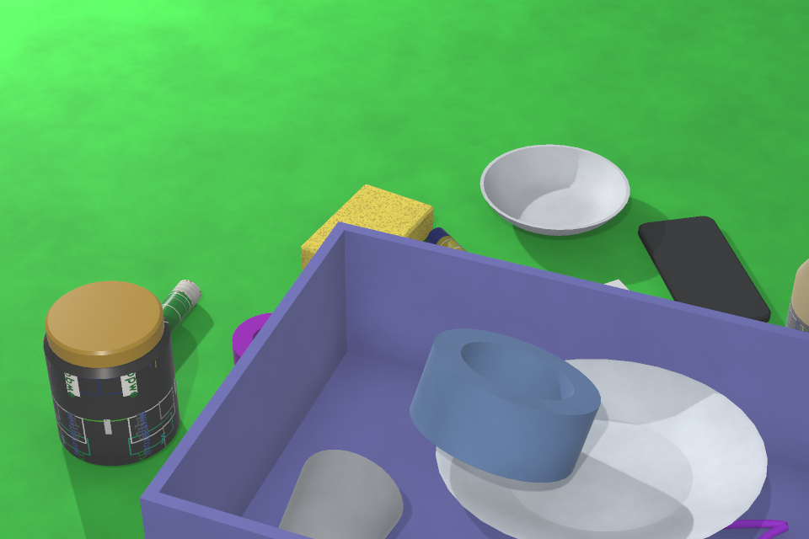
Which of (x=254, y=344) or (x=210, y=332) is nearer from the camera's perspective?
(x=254, y=344)

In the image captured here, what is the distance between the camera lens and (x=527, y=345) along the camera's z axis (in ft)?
3.42

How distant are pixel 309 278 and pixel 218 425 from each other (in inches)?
5.72

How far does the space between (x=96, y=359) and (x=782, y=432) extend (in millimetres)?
478

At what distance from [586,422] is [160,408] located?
0.32 m

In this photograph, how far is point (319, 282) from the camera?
1123 millimetres

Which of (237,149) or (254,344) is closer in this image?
(254,344)

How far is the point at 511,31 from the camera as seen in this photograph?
1.62m

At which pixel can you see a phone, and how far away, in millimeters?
(702, 267), 1298 millimeters

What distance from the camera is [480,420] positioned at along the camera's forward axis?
3.112 feet

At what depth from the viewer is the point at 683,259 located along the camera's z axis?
1306 millimetres

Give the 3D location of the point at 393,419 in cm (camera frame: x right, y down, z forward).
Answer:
(-0.8, 11.1, 115.9)

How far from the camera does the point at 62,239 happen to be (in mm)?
1336

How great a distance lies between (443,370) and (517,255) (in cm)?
37.3

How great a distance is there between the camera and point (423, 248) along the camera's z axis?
1.13 meters

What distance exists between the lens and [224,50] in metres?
1.59

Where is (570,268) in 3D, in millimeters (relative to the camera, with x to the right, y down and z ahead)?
(138, -1, 1309)
